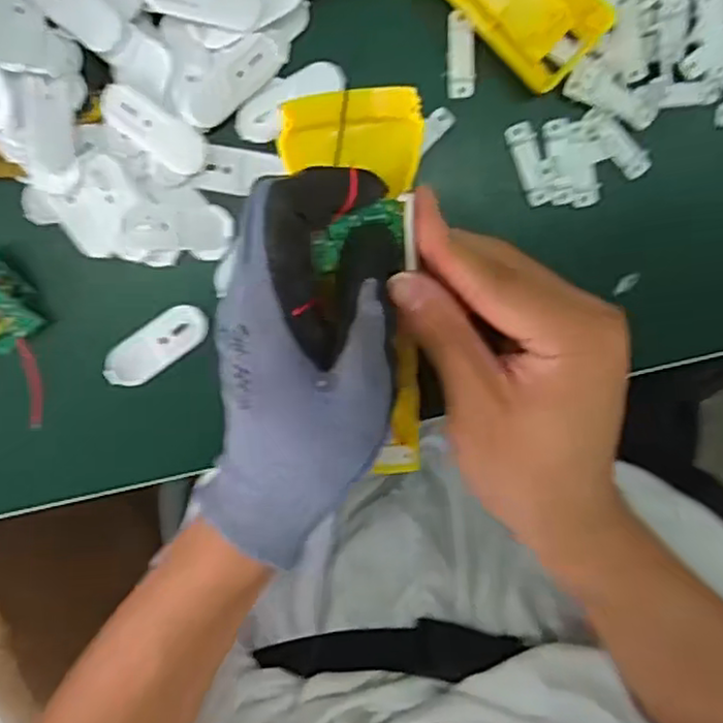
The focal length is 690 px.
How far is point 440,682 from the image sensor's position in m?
0.372

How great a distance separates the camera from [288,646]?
0.408m

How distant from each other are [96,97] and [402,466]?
8.23 inches

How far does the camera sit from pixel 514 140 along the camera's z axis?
1.034 ft

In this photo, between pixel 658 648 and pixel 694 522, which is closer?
pixel 658 648

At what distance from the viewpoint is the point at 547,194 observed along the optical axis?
0.318 meters

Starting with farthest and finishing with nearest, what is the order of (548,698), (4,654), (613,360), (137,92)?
1. (4,654)
2. (548,698)
3. (137,92)
4. (613,360)

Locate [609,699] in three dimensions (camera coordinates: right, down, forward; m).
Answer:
(0.121, 0.166, 0.362)

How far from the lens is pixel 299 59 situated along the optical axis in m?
0.296

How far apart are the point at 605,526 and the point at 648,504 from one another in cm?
17.3

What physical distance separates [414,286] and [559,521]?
0.108m

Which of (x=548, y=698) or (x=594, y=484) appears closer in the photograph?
(x=594, y=484)

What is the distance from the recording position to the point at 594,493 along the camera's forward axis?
27.7 centimetres

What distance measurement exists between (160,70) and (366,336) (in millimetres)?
144

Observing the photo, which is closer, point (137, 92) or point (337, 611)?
point (137, 92)

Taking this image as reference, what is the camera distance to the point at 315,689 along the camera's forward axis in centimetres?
38.4

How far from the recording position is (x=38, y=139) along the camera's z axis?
0.889ft

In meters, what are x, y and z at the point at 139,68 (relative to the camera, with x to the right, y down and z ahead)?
(-0.092, -0.122, 0.276)

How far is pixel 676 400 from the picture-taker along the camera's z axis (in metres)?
0.477

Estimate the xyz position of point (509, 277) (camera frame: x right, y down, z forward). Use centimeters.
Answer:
(5.3, -3.1, 25.6)

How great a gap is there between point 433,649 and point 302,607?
0.081m

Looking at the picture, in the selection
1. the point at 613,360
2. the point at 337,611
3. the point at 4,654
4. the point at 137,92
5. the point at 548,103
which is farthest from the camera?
the point at 4,654

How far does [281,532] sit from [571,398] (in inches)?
4.69
